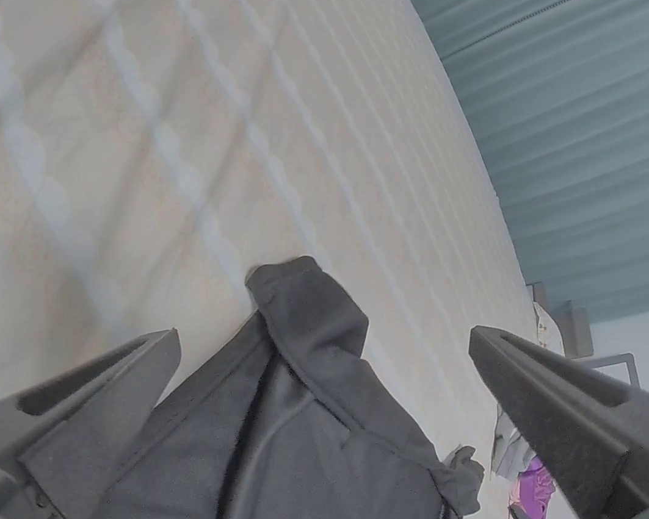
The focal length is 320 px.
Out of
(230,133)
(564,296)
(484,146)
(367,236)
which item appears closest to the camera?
(230,133)

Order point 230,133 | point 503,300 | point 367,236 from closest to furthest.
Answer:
point 230,133
point 367,236
point 503,300

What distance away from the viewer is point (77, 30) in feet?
0.400

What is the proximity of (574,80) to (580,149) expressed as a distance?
1.019 ft

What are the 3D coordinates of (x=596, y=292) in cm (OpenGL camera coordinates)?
(153.2, -27.2, -148.5)

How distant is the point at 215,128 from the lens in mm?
199

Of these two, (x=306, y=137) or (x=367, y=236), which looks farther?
(x=367, y=236)

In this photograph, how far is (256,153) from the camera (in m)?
0.227

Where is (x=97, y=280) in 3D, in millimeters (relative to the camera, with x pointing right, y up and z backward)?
(-109, -15, -136)

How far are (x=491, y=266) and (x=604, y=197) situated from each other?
999 mm

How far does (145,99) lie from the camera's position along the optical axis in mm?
159

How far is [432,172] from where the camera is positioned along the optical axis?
53.6 centimetres

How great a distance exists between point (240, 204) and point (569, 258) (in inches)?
70.78

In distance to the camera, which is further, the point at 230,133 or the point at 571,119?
the point at 571,119

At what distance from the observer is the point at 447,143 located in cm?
68.8

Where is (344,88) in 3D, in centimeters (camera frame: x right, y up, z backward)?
(2.5, 20.8, -34.8)

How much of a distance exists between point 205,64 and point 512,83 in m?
1.411

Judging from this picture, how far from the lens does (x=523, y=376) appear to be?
0.230 feet

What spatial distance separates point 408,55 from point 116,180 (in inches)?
28.44

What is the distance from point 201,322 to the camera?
6.99 inches

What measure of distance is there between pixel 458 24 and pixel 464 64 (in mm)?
184

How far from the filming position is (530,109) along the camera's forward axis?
112.0 cm
